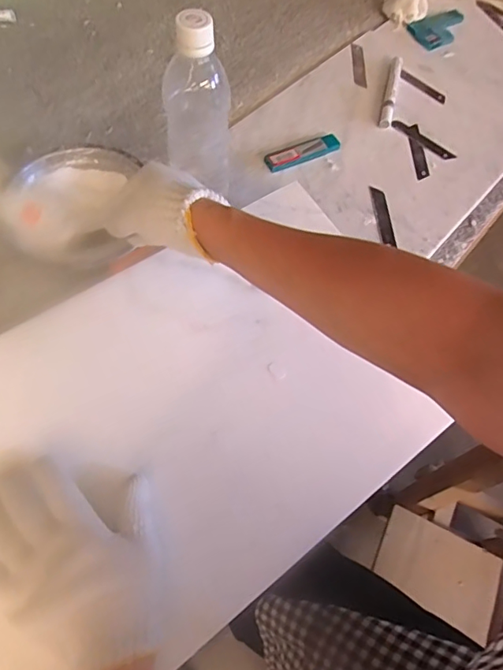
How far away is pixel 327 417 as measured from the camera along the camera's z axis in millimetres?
450

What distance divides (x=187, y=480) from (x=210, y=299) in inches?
6.55

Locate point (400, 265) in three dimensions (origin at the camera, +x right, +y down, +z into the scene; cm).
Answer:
(8.9, -4.2, 29.3)

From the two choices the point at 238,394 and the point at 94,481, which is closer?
the point at 94,481

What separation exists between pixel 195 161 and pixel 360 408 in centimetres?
29.5

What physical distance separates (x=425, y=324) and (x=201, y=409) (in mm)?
228

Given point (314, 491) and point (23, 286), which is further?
point (23, 286)

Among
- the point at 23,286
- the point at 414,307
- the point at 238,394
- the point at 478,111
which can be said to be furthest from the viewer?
the point at 478,111

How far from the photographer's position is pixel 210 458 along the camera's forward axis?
0.431 m

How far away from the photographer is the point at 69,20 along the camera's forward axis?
72.9 centimetres

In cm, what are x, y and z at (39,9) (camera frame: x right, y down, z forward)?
(-31.9, -48.8, 73.2)

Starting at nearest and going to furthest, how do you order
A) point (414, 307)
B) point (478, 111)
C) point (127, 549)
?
1. point (414, 307)
2. point (127, 549)
3. point (478, 111)

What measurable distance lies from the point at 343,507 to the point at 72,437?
0.781ft

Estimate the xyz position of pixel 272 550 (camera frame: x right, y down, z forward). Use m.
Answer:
(0.018, 0.183, 0.413)

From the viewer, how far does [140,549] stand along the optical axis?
36.4 centimetres

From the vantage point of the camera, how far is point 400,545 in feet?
3.132

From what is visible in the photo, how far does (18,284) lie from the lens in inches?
19.85

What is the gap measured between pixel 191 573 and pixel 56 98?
0.611m

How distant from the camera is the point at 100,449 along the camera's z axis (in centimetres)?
40.1

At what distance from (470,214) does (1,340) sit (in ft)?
1.760

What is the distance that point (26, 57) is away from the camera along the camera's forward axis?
0.685 m

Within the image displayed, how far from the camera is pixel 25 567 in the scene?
13.49 inches

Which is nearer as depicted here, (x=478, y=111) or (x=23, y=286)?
(x=23, y=286)
